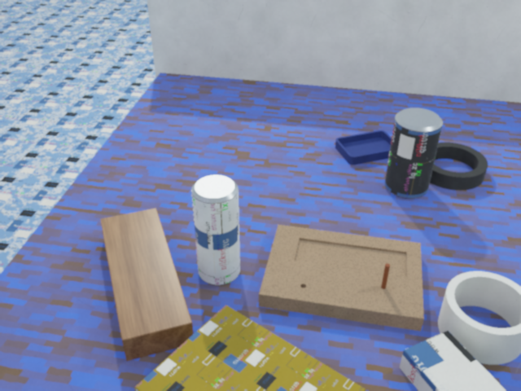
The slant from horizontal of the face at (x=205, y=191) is 0 deg.
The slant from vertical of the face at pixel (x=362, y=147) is 90 deg.
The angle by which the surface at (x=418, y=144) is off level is 90 deg.
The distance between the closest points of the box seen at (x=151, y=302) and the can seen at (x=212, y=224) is 1 inch.
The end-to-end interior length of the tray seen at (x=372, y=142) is 3 inches.
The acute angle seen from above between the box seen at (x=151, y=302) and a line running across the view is 71 deg.
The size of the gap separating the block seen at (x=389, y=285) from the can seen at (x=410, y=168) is 5 inches.
